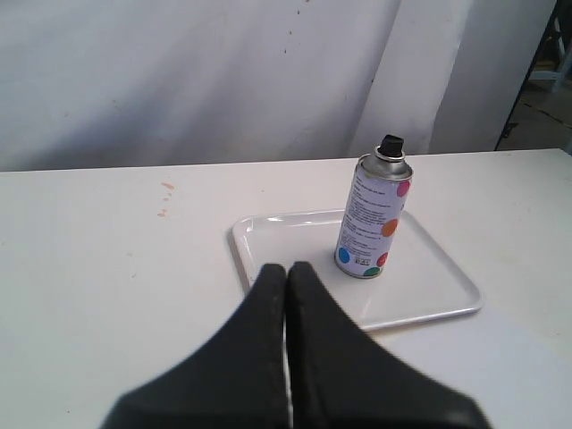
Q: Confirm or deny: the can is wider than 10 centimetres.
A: no
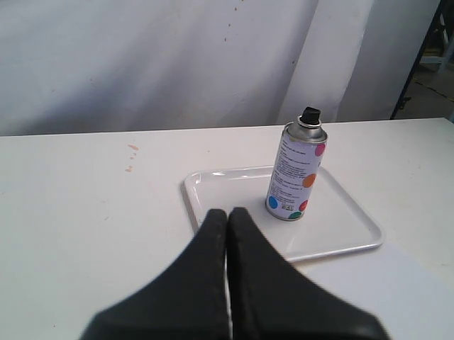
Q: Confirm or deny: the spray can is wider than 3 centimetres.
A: yes
